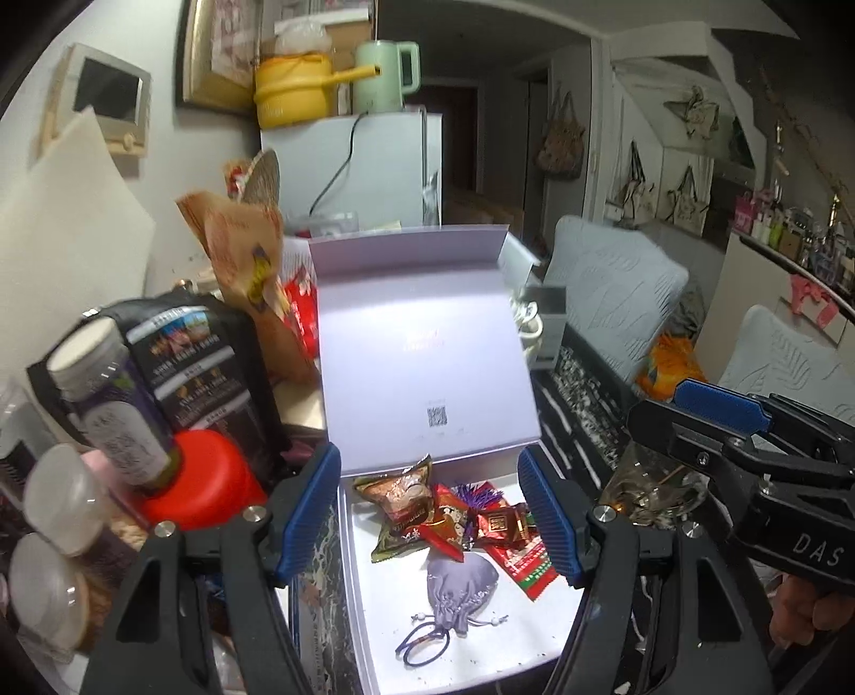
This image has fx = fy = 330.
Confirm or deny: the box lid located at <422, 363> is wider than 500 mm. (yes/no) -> No
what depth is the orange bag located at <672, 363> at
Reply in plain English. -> The depth of the orange bag located at <672, 363> is 119.7 cm.
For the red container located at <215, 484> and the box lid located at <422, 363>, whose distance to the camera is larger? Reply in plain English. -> For the red container located at <215, 484> versus the box lid located at <422, 363>, the deeper object is the box lid.
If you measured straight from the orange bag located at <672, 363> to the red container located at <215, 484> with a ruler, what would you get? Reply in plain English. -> The vector from the orange bag located at <672, 363> to the red container located at <215, 484> has a length of 163.3 cm.
